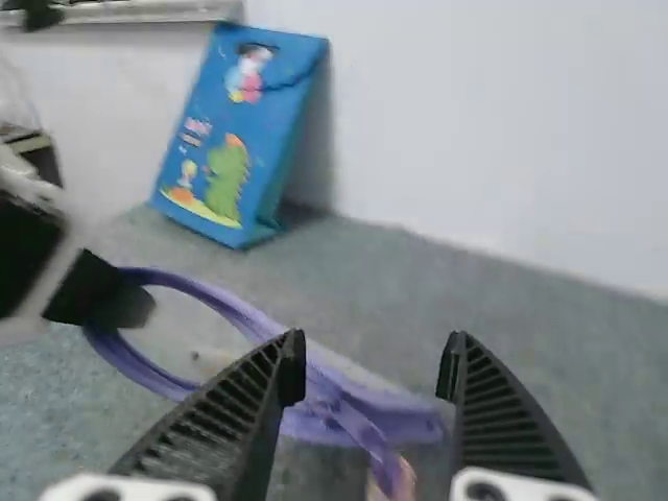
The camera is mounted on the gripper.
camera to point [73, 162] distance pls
1.228 meters
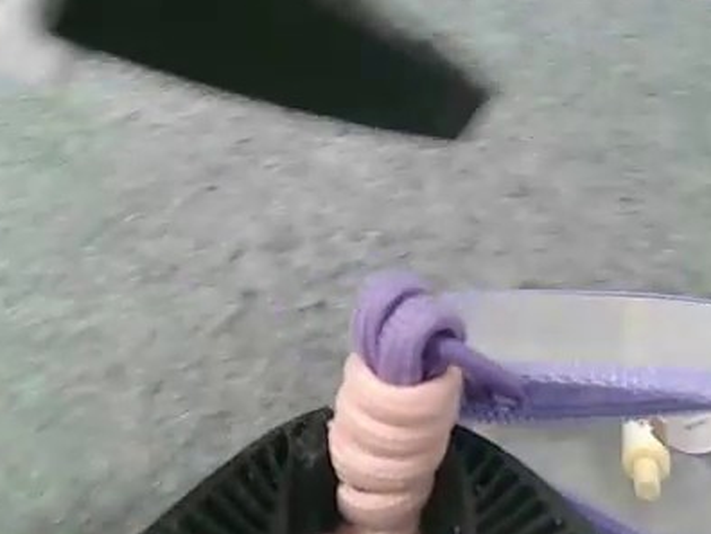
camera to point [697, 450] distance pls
0.259 meters
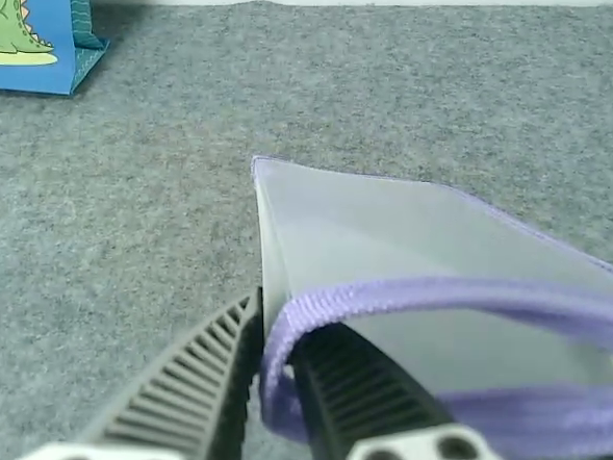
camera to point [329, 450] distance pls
0.081 meters
